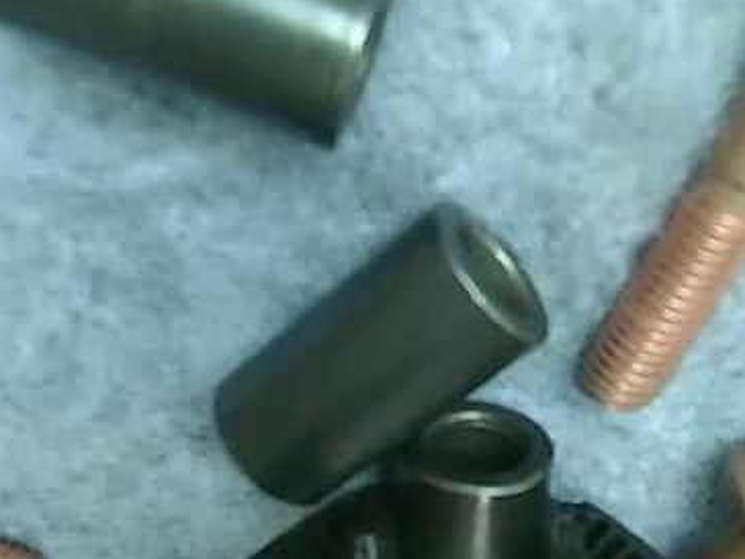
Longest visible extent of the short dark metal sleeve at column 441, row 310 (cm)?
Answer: 3.7 cm
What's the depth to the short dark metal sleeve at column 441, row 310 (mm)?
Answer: 90 mm
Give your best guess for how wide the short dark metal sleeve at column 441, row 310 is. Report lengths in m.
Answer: 0.017 m
